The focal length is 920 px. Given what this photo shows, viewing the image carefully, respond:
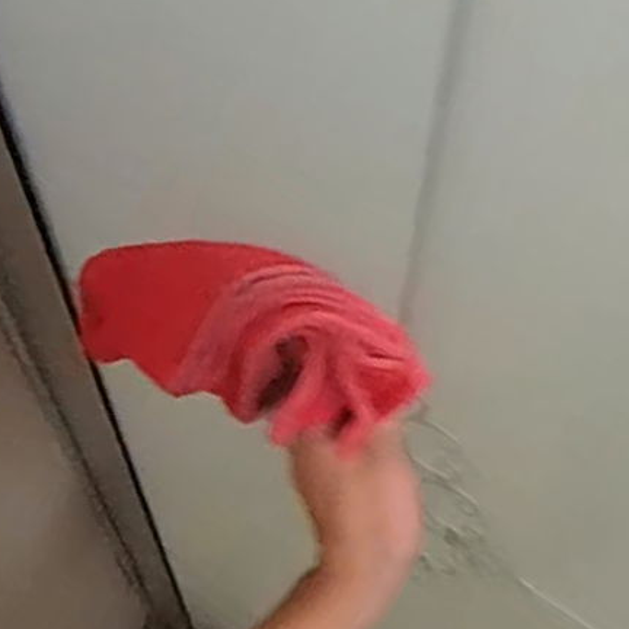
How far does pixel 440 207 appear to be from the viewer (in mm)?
371

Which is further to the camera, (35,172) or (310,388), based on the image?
(35,172)

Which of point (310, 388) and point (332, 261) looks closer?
point (310, 388)

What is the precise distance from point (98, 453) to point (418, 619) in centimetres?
59.2

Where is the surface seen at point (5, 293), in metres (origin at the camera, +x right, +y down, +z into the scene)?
(-0.261, -0.017, 0.782)

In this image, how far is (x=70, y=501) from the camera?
0.98 m

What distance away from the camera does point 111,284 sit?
0.48 metres

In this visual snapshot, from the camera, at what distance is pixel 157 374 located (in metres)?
0.46

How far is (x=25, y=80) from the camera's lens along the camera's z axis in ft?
1.78

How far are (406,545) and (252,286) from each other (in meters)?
0.14

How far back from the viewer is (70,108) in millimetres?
580

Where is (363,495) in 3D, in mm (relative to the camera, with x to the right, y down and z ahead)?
(23, 87, 436)

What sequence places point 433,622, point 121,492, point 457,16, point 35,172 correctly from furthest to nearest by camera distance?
point 433,622 > point 121,492 > point 35,172 > point 457,16

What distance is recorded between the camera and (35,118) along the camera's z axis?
22.26 inches

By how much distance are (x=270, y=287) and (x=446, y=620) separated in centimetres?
105.9

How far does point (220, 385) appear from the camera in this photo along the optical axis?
454 mm

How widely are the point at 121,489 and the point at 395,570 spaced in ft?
2.27

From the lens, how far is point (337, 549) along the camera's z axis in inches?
17.31

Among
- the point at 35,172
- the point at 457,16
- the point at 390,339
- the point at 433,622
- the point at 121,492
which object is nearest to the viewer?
the point at 457,16

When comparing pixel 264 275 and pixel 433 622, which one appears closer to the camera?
pixel 264 275

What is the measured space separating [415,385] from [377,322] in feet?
0.12

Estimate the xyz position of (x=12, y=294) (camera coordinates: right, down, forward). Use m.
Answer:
(-0.257, -0.016, 0.788)
